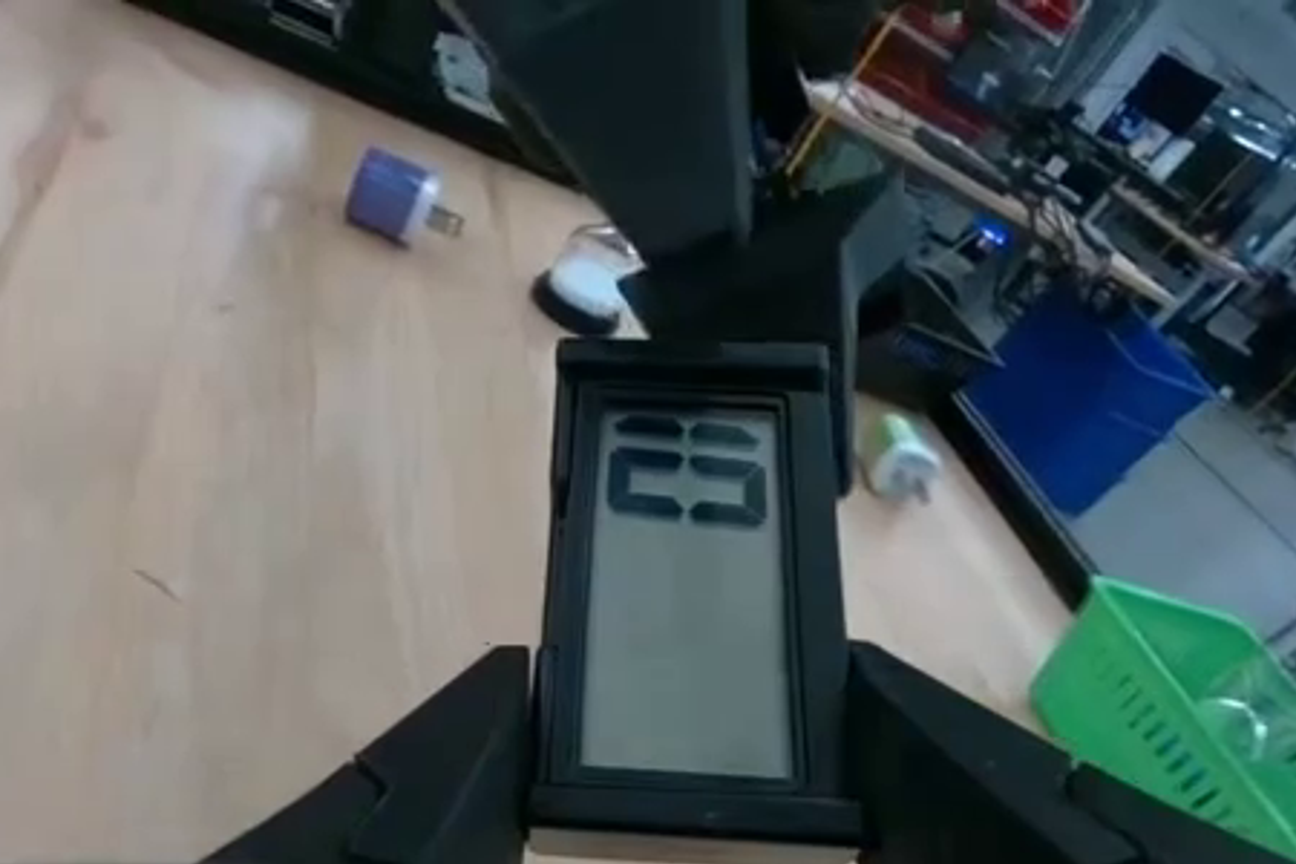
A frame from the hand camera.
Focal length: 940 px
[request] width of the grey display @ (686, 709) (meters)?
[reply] Looks like 0.021 m.
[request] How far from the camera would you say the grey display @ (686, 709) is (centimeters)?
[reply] Close to 9.6 cm.
